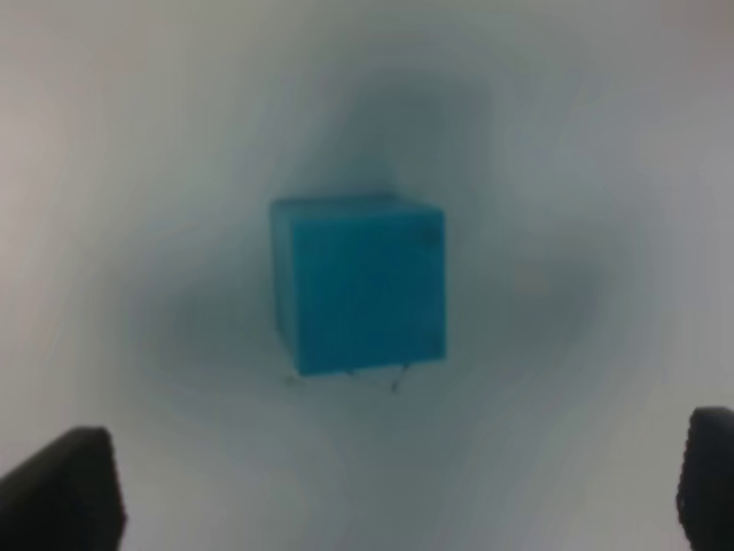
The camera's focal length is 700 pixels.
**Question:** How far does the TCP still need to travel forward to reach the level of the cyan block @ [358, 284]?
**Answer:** 2.3in

